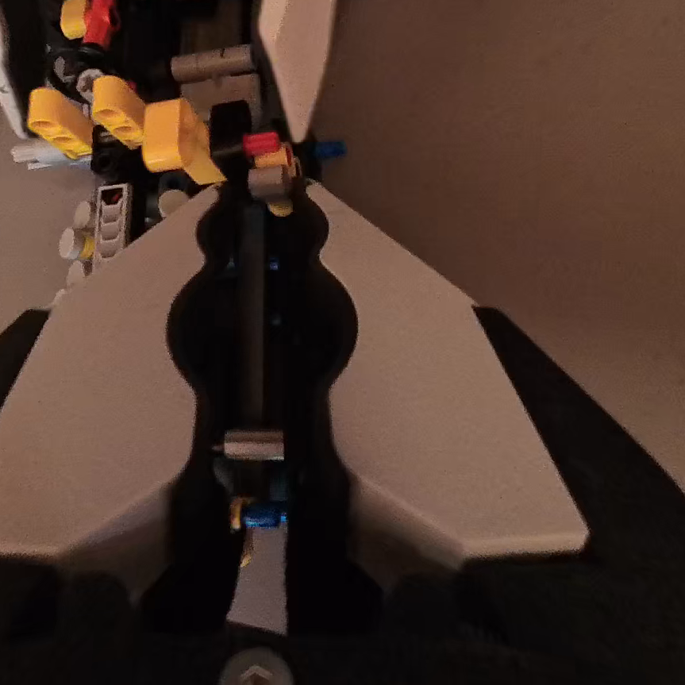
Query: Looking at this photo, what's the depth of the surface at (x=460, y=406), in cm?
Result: 8.4 cm
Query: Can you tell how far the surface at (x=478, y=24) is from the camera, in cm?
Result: 18.4 cm
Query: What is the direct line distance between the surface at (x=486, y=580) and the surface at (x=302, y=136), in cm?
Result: 9.9 cm
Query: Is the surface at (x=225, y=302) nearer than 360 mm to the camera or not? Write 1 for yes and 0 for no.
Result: 1
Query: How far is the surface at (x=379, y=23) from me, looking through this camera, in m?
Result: 0.189 m
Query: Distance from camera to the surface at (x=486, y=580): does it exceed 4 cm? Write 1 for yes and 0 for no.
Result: 1
